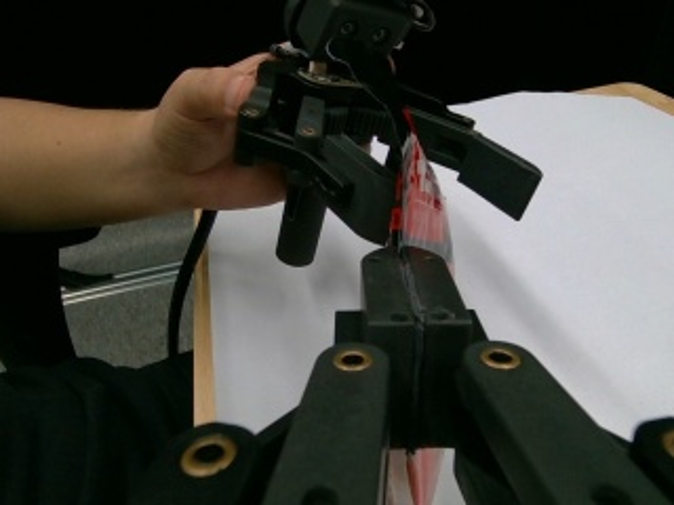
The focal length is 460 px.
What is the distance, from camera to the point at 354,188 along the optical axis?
189 mm

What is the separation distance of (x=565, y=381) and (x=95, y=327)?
1.288m

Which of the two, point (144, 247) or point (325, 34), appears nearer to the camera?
point (325, 34)

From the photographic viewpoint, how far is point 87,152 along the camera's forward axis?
0.979 feet

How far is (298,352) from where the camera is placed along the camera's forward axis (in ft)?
0.943

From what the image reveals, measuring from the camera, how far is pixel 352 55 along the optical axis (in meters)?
0.206

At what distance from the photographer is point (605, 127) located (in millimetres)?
474

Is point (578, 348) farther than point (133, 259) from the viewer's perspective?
No

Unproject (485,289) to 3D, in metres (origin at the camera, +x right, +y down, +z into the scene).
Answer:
(0.103, 0.026, 0.311)

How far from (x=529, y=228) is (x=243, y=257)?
0.229 metres

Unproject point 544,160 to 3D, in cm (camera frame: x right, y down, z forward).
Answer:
(20.2, -8.9, 43.3)

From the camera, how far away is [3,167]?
32.0 cm

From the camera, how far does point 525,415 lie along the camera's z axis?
5.8 centimetres

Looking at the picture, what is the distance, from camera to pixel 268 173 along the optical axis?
0.275 m

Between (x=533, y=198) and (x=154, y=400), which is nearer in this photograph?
(x=154, y=400)

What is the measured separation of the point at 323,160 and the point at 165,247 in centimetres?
143.9

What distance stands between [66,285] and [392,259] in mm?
1512

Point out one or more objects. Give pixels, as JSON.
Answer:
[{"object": "small red packet", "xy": [424, 207]}]
